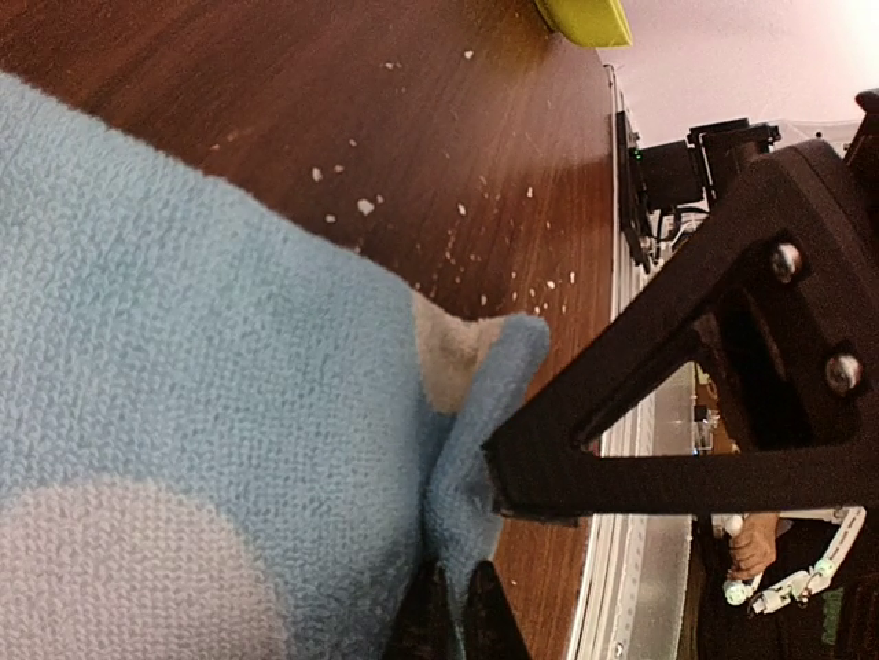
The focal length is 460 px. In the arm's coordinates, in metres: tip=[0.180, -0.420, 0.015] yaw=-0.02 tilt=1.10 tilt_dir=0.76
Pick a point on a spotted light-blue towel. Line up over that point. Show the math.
Spotted light-blue towel: pixel (245, 425)
Spot straight below the gripper: (448, 582)
Offset right in the image ≈ -0.052 m
Offset up in the image ≈ 0.032 m
Image right, in the arm's axes = (cos(yaw), sin(yaw)) = (cos(-0.02), sin(-0.02)) = (1.000, -0.020)
Image up, in the arm's axes = (-sin(yaw), cos(yaw)) = (0.020, 1.000)
Move = offset right × image right + offset up × image up = -0.052 × (1.000, -0.020) + 0.032 × (0.020, 1.000) = (-0.051, 0.033) m
New position = tip + move = (0.180, -0.420) + (-0.051, 0.033) = (0.129, -0.387) m
Length of the move = √((-0.051)² + 0.033²) = 0.061 m
Lined up already (within 0.02 m)? 0.061 ≥ 0.02, so no
